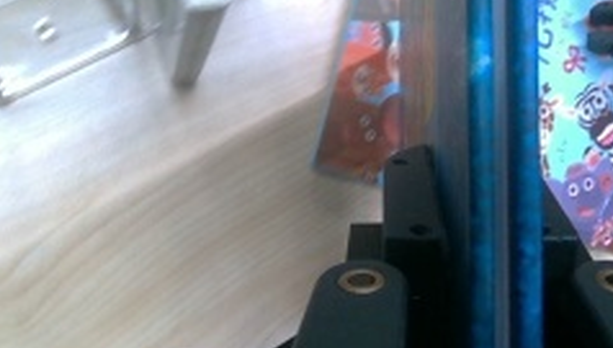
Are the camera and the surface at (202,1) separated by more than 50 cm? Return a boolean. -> False
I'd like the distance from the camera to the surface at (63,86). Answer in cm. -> 33.7 cm
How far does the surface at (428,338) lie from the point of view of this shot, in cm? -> 8.3 cm
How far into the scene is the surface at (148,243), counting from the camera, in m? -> 0.343 m
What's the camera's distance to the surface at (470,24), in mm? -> 71 mm
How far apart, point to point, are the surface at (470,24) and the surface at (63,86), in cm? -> 30.9 cm
